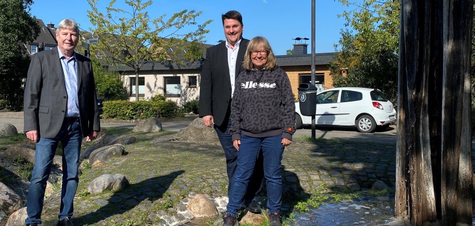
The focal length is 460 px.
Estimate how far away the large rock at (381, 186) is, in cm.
617.2
